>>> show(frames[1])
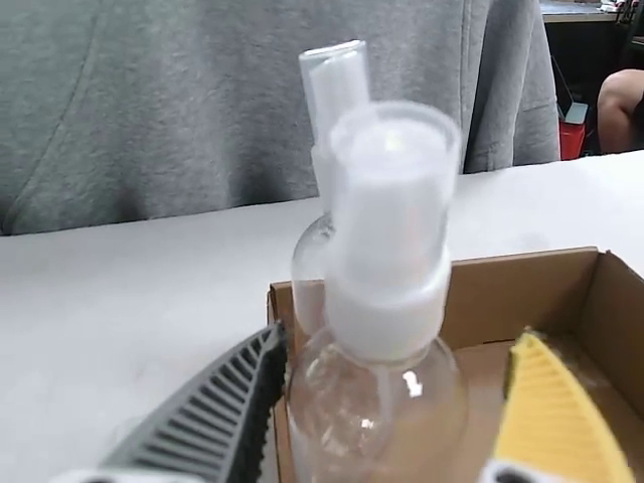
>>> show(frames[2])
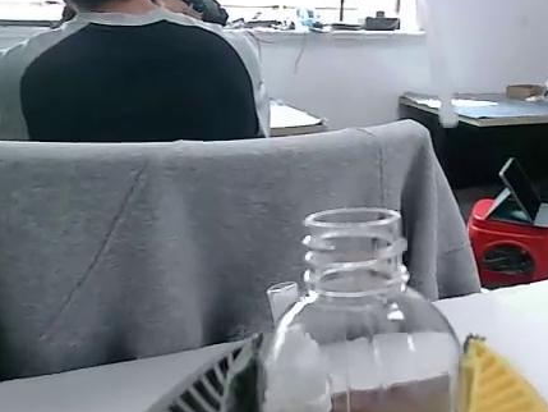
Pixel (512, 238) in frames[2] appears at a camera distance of 1583 millimetres.
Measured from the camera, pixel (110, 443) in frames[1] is 186 millimetres away.
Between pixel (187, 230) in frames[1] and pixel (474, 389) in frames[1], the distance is 211 millimetres.
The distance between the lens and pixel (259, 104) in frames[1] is 316 millimetres.
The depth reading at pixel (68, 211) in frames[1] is 322 millimetres.
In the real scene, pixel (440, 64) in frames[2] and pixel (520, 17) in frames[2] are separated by 398 millimetres, point to point.
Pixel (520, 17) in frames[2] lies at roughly 2317 millimetres from the camera.
